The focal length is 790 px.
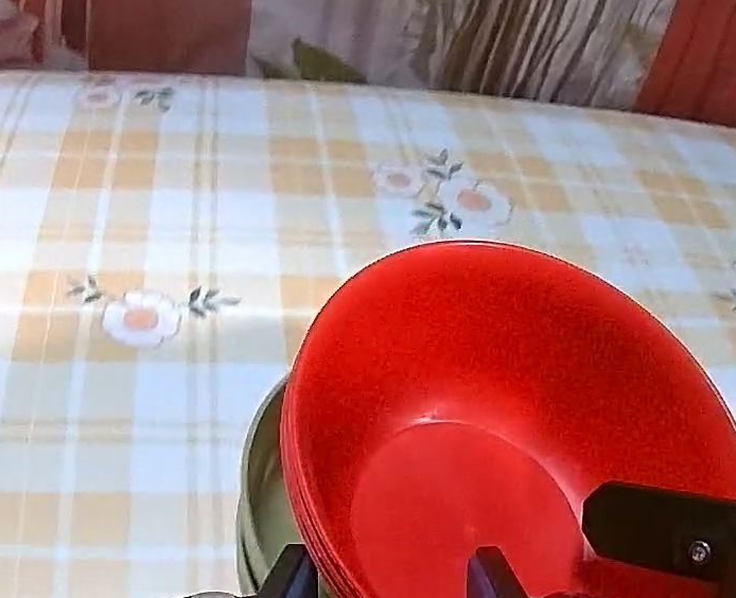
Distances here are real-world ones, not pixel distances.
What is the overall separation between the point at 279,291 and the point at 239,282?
16 millimetres

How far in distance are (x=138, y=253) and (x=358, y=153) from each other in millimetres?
127

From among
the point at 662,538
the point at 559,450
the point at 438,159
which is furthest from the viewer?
the point at 438,159

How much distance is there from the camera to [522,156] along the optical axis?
41.0cm

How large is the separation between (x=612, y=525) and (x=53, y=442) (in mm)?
168

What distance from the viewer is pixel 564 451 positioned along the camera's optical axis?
0.672 ft

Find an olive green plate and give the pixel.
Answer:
(266, 509)

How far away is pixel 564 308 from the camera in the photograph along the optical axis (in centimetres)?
20.1

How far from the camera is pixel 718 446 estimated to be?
0.610 ft

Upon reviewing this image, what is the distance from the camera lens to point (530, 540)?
189 mm

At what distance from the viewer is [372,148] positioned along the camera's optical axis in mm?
386

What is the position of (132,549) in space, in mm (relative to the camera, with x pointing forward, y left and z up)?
(215, 69, -72)

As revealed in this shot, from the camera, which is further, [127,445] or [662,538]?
[127,445]

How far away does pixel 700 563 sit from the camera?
0.515 ft

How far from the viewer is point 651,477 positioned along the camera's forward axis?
0.641 feet

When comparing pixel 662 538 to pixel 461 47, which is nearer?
pixel 662 538

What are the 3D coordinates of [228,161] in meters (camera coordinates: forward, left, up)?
(0.356, 0.063, 0.063)

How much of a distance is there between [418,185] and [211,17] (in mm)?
204
